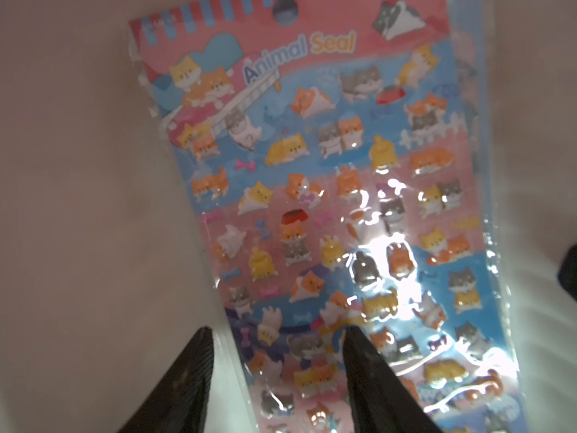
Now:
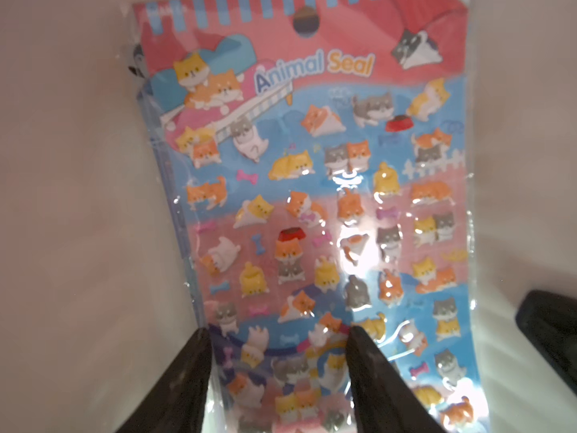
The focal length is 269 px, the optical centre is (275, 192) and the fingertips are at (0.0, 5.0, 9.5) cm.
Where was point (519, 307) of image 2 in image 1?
[561, 265]
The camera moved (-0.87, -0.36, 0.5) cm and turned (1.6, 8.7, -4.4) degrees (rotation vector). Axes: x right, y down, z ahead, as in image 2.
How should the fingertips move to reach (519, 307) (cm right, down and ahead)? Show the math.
In image 1: (561, 265)
Lens distortion: small
Corrected for the turn = (561, 265) rotated by (-1.6, -8.7, 4.4) degrees = (482, 281)
Disparity in x = 482 − 519 = -37 px
Pixels from centre = 482 − 275 = 207 px
Depth = (focal length × move right − pixels from centre × move ahead) ÷ disparity = (269 × (-0.87) − 207 × 0.5) ÷ (-37) = (-234.03 − 103.5) ÷ (-37) = -337.53 ÷ (-37) = 9.1 cm
Right of the camera ≈ 8.3 cm
Down from the camera ≈ 3.7 cm
Offset = (right, down, depth) − fingertips = (8.3, 3.7, 9.1) − (0.0, 5.0, 9.5) = (8.3, -1.3, -0.4) cm
Between the fingers? no
